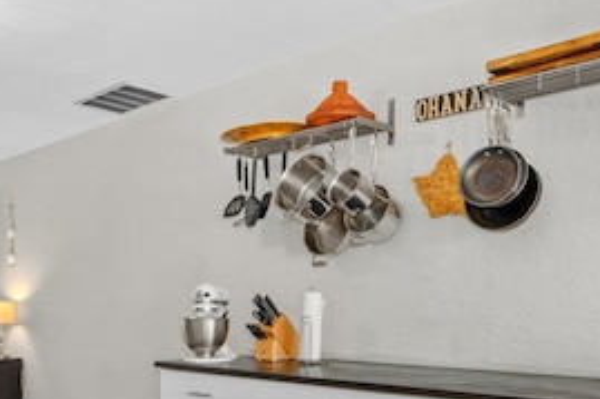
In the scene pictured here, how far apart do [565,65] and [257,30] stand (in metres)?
1.40

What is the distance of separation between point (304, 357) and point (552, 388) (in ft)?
3.91

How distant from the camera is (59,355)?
4868 mm

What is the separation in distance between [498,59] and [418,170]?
53 cm

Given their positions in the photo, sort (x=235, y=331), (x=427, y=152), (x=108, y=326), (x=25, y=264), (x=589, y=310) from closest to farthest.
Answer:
(x=589, y=310)
(x=427, y=152)
(x=235, y=331)
(x=108, y=326)
(x=25, y=264)

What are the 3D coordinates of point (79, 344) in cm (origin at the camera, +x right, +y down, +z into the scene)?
(-156, 103, 468)

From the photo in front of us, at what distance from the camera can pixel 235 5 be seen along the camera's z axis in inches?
117

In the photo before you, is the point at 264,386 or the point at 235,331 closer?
the point at 264,386

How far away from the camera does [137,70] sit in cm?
369

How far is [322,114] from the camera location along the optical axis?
2.96m

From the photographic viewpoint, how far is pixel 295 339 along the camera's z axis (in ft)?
10.2

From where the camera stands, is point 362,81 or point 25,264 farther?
point 25,264

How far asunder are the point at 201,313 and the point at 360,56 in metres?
1.38

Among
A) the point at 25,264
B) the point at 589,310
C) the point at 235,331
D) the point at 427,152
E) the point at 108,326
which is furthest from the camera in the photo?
the point at 25,264

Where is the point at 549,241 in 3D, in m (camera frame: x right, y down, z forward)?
(0.89, 0.16, 2.51)

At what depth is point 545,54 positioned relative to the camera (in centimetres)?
232

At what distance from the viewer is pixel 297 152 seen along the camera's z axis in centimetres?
343

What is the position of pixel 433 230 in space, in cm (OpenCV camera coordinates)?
(54, 14, 283)

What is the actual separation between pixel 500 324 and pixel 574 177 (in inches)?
23.0

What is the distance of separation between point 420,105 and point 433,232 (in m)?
0.53

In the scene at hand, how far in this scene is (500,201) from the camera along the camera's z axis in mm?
2462

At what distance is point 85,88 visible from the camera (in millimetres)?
3987

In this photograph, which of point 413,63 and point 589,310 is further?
point 413,63
